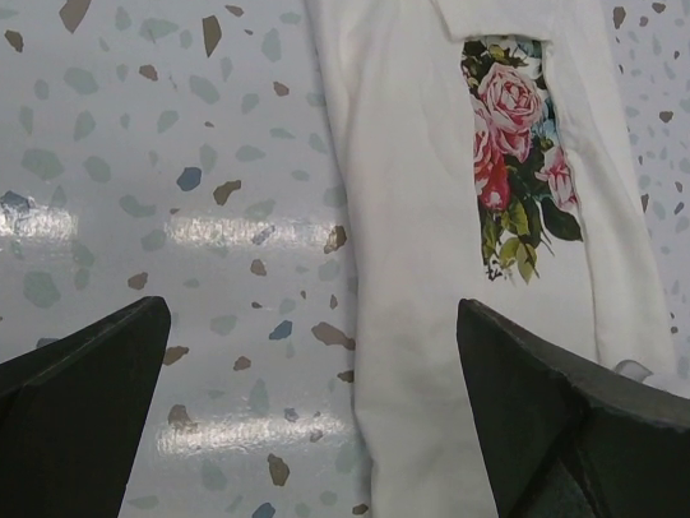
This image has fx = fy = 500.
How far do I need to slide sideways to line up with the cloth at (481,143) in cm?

11.4 centimeters to the right

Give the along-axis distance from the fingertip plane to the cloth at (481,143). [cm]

Approximately 20.7 centimeters

